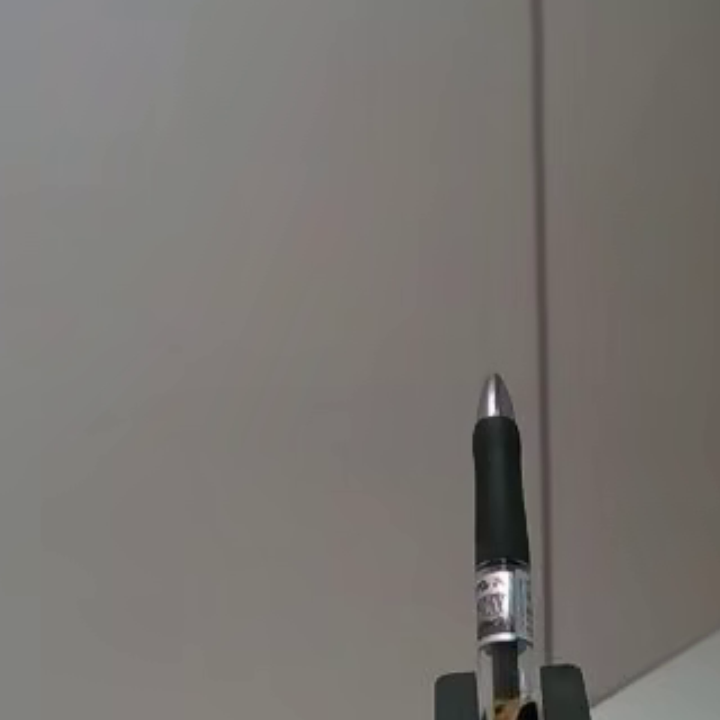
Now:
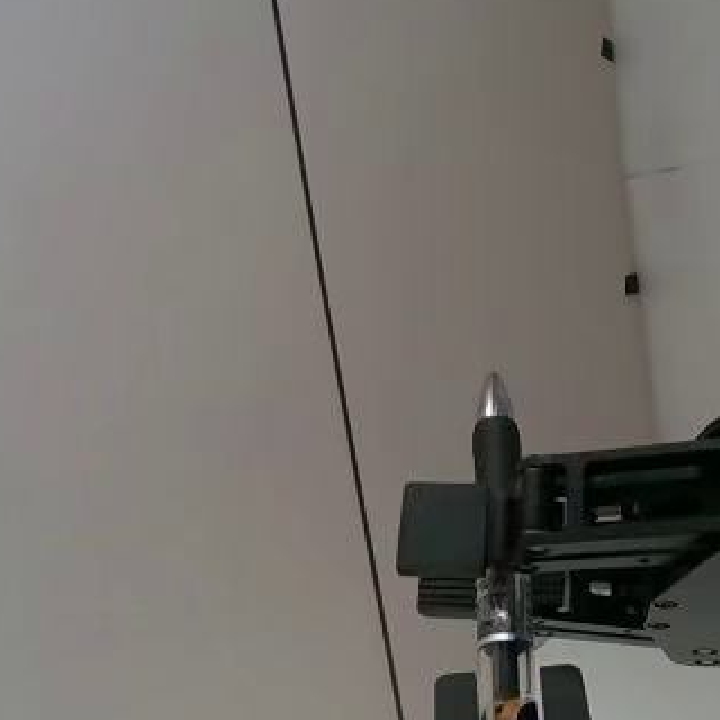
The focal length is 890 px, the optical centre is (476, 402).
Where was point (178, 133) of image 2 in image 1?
[432, 95]
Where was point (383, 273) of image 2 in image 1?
[596, 253]
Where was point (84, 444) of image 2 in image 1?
[312, 379]
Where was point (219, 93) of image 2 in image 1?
[473, 60]
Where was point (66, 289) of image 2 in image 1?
[317, 231]
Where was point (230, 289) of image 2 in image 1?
[457, 250]
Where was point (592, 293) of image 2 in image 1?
out of view
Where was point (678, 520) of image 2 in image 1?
moved
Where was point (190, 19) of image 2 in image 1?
out of view
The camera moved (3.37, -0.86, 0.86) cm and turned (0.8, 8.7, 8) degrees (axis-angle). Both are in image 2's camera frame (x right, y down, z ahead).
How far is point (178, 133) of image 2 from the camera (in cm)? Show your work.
Same point in image 1: (432, 95)
Lens distortion: small
Corrected for the turn = (432, 95) rotated by (-0.8, -8.7, -8) degrees = (253, 121)
Shift in x = 253 - 178 = 75 px
Pixels from centre = 253 - 476 = -223 px
Depth = (focal length * move right - pixels from centre * move ahead) / shift = (890 * 3.37 - (-223) * 0.86) / 75 = (2999.3 - (-191.78)) / 75 = 3191.08 / 75 = 42.5 cm
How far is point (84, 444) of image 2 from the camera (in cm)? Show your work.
Same point in image 1: (312, 379)
Lens distortion: small
Corrected for the turn = (312, 379) rotated by (-0.8, -8.7, -8) degrees = (167, 424)
Shift in x = 167 - 84 = 83 px
Pixels from centre = 167 - 476 = -309 px
Depth = (focal length * move right - pixels from centre * move ahead) / shift = (890 * 3.37 - (-309) * 0.86) / 83 = (2999.3 - (-265.74)) / 83 = 3265.04 / 83 = 39.3 cm
